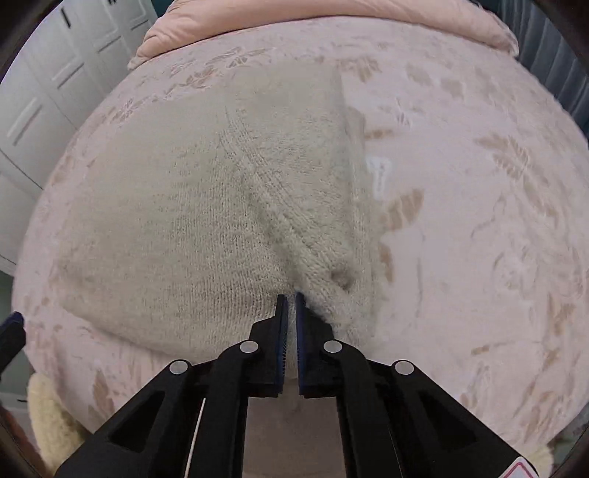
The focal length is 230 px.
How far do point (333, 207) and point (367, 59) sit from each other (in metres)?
0.367

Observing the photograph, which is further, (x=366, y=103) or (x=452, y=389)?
(x=366, y=103)

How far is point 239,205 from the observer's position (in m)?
0.109

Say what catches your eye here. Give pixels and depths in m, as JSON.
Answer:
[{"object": "small white label", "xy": [379, 177], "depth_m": 0.176}]

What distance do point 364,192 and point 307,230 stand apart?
3.49 inches

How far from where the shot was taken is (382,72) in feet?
0.838

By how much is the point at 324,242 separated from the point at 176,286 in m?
0.077

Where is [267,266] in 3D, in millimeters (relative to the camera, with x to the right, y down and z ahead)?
(-13, 9, 102)

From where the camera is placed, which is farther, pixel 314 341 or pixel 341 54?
pixel 341 54

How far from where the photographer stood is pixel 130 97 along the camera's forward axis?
14.38 inches

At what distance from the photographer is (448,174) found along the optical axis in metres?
0.174

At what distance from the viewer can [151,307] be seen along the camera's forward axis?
0.103m

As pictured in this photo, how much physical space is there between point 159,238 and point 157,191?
0.031m

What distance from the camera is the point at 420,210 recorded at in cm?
16.1

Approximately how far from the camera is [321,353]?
72 mm

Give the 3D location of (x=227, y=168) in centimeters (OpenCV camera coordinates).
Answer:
(-3.7, -4.3, 11.4)

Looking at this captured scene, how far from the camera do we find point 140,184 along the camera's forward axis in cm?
11.9

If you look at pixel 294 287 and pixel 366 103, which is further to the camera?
pixel 366 103
